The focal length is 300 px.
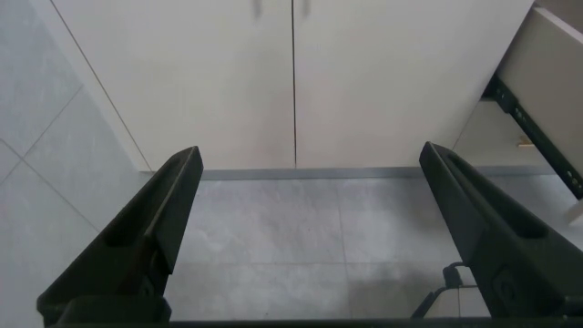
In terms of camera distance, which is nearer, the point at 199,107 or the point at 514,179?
the point at 199,107

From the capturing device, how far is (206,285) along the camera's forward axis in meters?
0.785

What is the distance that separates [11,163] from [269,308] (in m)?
0.601

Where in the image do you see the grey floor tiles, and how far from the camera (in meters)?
(272, 227), 0.893 meters

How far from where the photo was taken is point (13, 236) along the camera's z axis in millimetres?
480

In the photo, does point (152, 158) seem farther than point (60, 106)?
Yes

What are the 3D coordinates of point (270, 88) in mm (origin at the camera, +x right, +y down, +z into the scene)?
(-49, -172, 646)

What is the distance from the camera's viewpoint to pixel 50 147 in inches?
21.71

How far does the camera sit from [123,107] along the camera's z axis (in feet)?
2.234

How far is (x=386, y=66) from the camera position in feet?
1.986

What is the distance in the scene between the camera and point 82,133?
2.082 feet

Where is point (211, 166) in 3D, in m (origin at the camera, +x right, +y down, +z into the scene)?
(-0.232, -0.005, 0.856)

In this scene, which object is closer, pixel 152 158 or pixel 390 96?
pixel 390 96

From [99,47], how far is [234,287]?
62.8 cm

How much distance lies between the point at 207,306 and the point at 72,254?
32.9 cm

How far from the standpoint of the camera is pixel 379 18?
0.532 meters

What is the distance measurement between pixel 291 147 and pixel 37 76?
53.6 centimetres

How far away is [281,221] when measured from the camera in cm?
90.4
